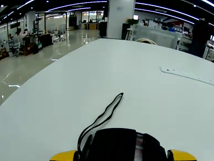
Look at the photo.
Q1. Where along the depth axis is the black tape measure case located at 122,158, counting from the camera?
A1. approx. 0.064 m

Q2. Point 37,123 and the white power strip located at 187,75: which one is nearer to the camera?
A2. point 37,123

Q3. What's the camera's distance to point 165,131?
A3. approx. 0.171 m

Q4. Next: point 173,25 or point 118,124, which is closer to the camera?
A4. point 118,124

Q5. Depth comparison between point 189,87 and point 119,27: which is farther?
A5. point 119,27

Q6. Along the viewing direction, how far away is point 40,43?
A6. approx. 4.021 m

